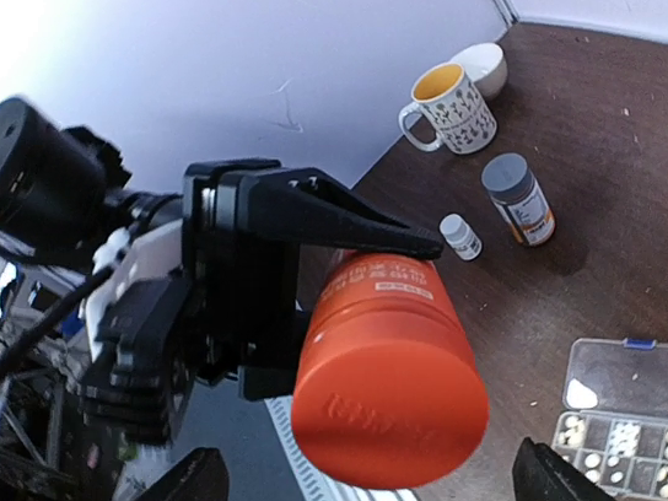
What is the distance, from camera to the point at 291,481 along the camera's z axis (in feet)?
1.600

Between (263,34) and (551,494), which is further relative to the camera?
(263,34)

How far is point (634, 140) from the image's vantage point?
1.358 ft

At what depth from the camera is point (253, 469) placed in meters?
0.542

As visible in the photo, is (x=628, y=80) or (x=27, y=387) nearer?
(x=628, y=80)

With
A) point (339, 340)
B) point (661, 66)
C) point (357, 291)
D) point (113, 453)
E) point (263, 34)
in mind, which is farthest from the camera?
point (113, 453)

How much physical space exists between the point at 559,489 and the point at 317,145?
74.4 cm

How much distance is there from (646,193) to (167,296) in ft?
1.582

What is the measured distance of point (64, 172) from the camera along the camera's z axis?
0.501ft

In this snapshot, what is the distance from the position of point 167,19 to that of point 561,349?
71.4 centimetres

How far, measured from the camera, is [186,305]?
119mm

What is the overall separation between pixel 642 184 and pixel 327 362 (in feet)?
1.532

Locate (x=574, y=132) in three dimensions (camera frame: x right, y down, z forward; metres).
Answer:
(0.326, -0.163, 0.488)

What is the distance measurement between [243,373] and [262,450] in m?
0.451

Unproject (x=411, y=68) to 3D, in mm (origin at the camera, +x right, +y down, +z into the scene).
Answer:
(150, -360, 758)

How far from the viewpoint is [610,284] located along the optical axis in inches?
14.15

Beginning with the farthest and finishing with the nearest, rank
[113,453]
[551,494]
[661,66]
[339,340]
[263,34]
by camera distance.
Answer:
1. [113,453]
2. [263,34]
3. [661,66]
4. [339,340]
5. [551,494]

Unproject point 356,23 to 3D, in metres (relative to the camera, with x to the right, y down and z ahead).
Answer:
(0.036, -0.411, 0.680)

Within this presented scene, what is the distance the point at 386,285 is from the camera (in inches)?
4.73

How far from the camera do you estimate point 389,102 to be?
2.545 ft

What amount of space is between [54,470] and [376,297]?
3.741 meters

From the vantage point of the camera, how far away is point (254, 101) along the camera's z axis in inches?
27.01
